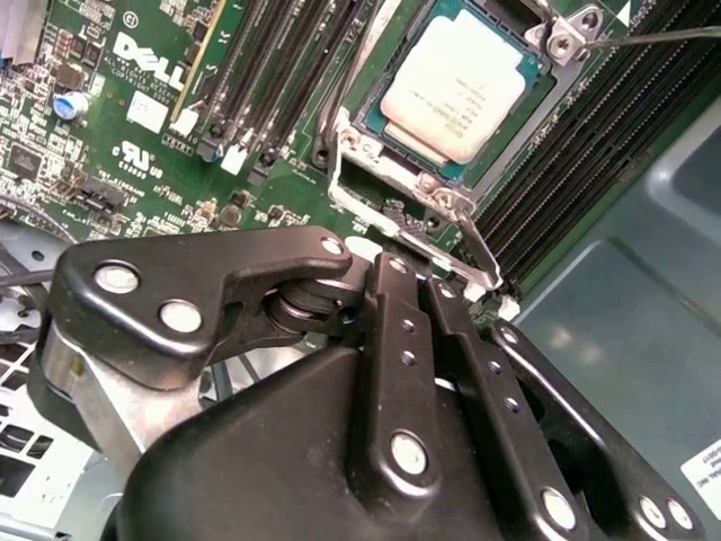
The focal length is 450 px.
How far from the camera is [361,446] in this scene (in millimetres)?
62

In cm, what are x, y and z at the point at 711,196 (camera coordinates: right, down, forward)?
(13.0, -2.6, 16.3)

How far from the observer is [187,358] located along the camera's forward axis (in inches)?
2.58

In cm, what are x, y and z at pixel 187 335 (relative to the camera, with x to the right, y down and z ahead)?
(-2.6, 1.0, 6.7)

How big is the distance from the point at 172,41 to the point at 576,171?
6.54 inches

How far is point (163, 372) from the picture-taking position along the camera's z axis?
0.066 m

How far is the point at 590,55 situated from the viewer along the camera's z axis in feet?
0.539

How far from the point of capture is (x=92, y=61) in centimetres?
16.1

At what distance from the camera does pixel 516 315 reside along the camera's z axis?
0.220 meters

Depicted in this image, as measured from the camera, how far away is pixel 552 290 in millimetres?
208

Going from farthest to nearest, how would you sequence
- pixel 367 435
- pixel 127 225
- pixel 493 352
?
pixel 127 225 > pixel 493 352 > pixel 367 435

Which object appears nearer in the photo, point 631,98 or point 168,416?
point 168,416

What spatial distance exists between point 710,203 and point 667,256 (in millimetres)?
25

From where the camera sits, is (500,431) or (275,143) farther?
(275,143)

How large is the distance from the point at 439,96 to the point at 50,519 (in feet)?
0.722

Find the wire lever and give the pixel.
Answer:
(652, 38)

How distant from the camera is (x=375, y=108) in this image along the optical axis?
0.169 meters

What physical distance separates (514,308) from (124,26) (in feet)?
0.626
